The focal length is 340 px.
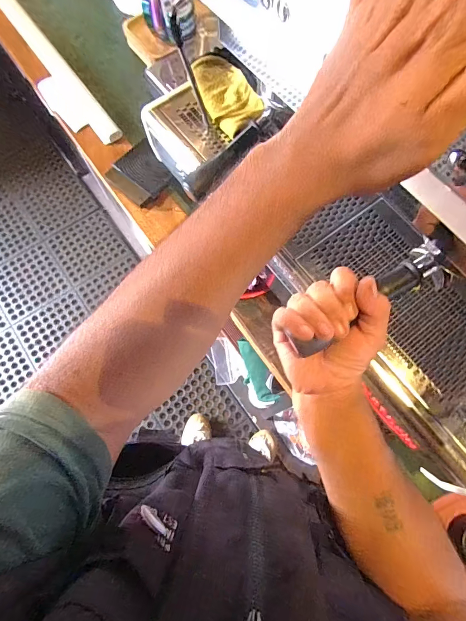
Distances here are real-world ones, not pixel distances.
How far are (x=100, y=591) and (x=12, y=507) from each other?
6.5 centimetres

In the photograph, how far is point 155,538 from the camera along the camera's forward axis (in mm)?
233

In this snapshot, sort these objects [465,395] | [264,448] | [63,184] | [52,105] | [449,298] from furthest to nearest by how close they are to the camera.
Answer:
[63,184] → [264,448] → [52,105] → [449,298] → [465,395]

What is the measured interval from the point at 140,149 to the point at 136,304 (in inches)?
22.56

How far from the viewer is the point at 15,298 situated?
159.4cm

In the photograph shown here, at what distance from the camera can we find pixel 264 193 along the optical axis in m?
0.20

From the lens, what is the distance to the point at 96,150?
692 mm

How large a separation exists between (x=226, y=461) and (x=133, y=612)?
8.85 inches

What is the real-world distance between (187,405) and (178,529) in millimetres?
1156

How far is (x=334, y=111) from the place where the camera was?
0.18 metres

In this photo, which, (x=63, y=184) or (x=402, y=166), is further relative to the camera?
(x=63, y=184)

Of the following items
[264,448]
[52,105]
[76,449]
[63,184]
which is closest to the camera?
[76,449]

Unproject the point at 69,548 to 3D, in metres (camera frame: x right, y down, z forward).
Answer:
(-0.096, 0.140, 0.197)

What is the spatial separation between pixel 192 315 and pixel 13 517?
14.7 centimetres

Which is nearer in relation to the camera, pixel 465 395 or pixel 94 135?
pixel 465 395

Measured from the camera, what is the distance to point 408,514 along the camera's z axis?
0.971 feet

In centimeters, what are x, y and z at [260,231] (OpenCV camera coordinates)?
(1.6, -4.6, 20.3)

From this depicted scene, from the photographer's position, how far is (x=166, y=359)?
23.4 centimetres

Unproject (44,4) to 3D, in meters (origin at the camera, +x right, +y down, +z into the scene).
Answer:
(-0.466, -0.755, 0.879)

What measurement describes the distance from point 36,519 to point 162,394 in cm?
10.2

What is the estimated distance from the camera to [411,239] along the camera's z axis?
458mm

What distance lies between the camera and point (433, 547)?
29.1cm

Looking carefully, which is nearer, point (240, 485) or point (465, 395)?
point (240, 485)
